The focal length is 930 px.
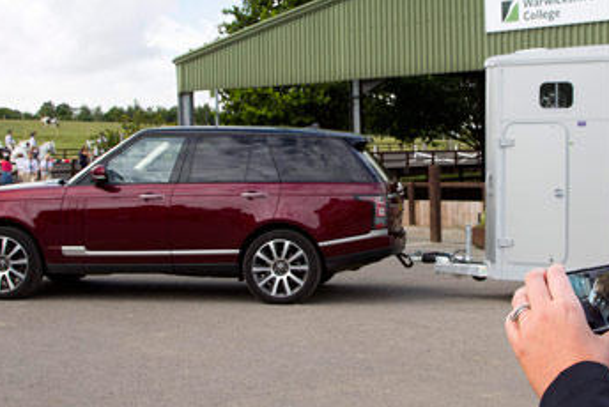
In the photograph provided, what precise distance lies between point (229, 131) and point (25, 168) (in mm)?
19013

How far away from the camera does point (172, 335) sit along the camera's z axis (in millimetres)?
8588

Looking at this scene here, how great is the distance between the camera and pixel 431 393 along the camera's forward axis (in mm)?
6315

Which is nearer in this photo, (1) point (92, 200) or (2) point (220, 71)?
(1) point (92, 200)

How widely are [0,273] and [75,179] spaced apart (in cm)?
127

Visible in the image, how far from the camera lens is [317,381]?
6732mm

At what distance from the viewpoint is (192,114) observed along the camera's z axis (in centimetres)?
2954

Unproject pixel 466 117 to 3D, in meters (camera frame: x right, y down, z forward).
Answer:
(6.82, -3.62, 38.85)

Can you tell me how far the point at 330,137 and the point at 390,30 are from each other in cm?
1210

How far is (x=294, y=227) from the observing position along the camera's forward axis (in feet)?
33.7

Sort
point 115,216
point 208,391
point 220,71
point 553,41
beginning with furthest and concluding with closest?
1. point 220,71
2. point 553,41
3. point 115,216
4. point 208,391

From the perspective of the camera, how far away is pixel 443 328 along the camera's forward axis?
341 inches

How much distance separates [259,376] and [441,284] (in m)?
5.21

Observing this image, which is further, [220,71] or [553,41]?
[220,71]

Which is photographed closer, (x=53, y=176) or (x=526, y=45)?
(x=526, y=45)

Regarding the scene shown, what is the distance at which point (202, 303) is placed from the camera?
10413 mm

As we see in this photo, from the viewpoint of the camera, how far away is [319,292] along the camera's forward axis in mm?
11105

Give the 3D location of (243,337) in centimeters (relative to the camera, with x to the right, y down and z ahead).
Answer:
(-52, 117, 844)

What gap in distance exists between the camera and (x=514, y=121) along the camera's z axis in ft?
31.4

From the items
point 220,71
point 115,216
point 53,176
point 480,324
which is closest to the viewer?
point 480,324

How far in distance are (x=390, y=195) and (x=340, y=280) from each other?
2081 mm

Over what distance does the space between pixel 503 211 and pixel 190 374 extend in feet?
13.4

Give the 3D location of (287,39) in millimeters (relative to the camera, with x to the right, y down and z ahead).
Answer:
(-448, -4390, 25058)
